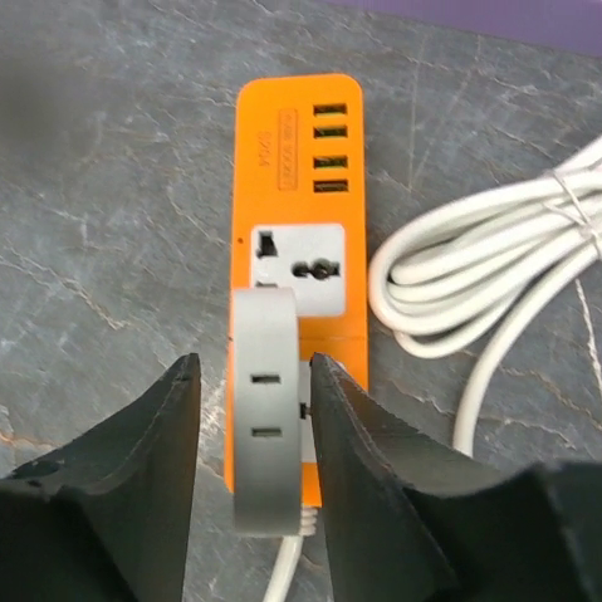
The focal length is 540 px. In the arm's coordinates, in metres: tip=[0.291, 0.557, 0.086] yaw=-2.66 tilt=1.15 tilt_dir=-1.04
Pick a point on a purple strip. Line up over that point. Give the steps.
Purple strip: pixel (580, 25)
Spot straight below the gripper: (257, 365)
Gap right in the image ≈ 0.126 m
Gap up in the image ≈ 0.142 m
Image right, in the arm's axes = (cos(yaw), sin(yaw)) = (cos(-2.66), sin(-2.66)) = (-0.886, -0.463)
Image up, in the arm's axes = (-sin(yaw), cos(yaw)) = (0.463, -0.886)
Move = gap right · image right + gap up · image up = 0.126 · (-0.886, -0.463) + 0.142 · (0.463, -0.886) = (-0.046, -0.184) m
New position = tip + move = (0.291, 0.557) + (-0.046, -0.184) = (0.245, 0.373) m
Distance to move = √((-0.046)² + (-0.184)²) = 0.190 m
Lined up already (within 0.02 m)? 0.190 ≥ 0.02, so no
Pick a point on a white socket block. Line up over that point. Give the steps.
White socket block: pixel (298, 250)
Spot straight below the gripper: (257, 365)
Gap right in the image ≈ 0.011 m
Gap up in the image ≈ 0.046 m
Image right, in the arm's axes = (cos(yaw), sin(yaw)) = (cos(-2.66), sin(-2.66)) = (-0.886, -0.463)
Image up, in the arm's axes = (-sin(yaw), cos(yaw)) = (0.463, -0.886)
Move = gap right · image right + gap up · image up = 0.011 · (-0.886, -0.463) + 0.046 · (0.463, -0.886) = (0.012, -0.046) m
New position = tip + move = (0.291, 0.557) + (0.012, -0.046) = (0.303, 0.511) m
Distance to move = √(0.012² + (-0.046)²) = 0.048 m
Lined up already (within 0.02 m)? 0.048 ≥ 0.02, so no
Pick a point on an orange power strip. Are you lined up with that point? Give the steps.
Orange power strip: pixel (298, 120)
Spot straight below the gripper: (257, 365)
Gap right in the image ≈ 0.012 m
Gap up in the image ≈ 0.099 m
Image right, in the arm's axes = (cos(yaw), sin(yaw)) = (cos(-2.66), sin(-2.66)) = (-0.886, -0.463)
Image up, in the arm's axes = (-sin(yaw), cos(yaw)) = (0.463, -0.886)
Move = gap right · image right + gap up · image up = 0.012 · (-0.886, -0.463) + 0.099 · (0.463, -0.886) = (0.035, -0.093) m
New position = tip + move = (0.291, 0.557) + (0.035, -0.093) = (0.326, 0.464) m
Distance to move = √(0.035² + (-0.093)²) = 0.099 m
Lined up (within 0.02 m)? 0.099 ≥ 0.02, so no
